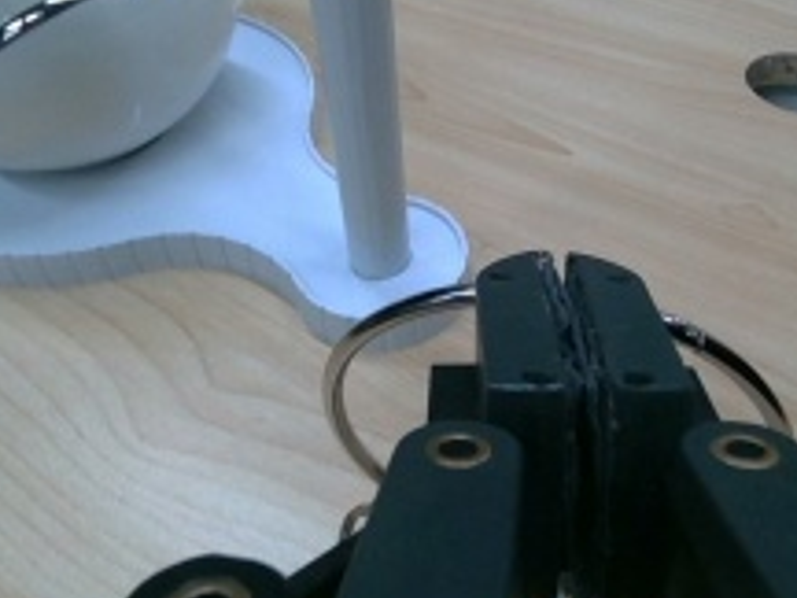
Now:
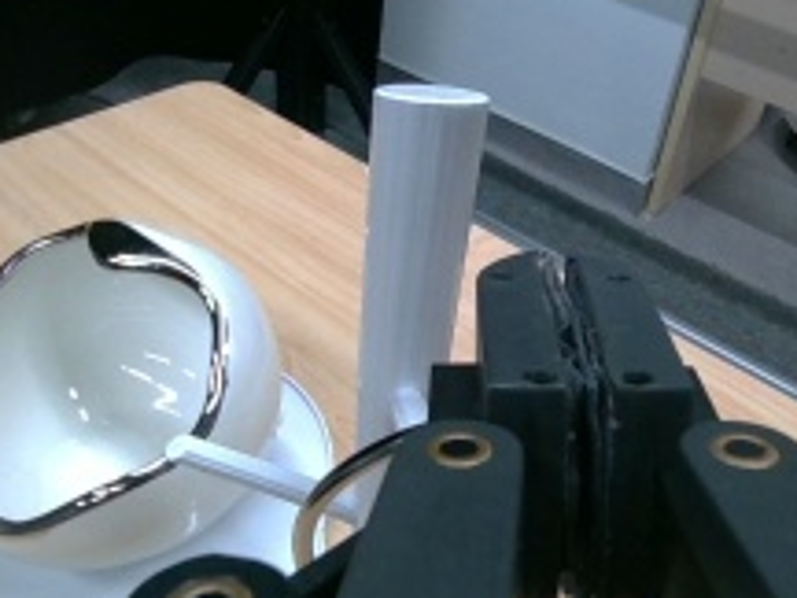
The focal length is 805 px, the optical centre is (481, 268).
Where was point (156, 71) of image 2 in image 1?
out of view
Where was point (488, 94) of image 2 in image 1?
out of view
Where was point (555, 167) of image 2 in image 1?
out of view
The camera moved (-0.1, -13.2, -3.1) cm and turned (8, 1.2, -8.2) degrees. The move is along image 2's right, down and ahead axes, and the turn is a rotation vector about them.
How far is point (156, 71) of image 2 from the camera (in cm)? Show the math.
Match in image 1: out of view, so can't triangulate
Depth ≈ 160.3 cm
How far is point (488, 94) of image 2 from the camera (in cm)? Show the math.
Match in image 1: out of view, so can't triangulate
Depth ≈ 181.1 cm
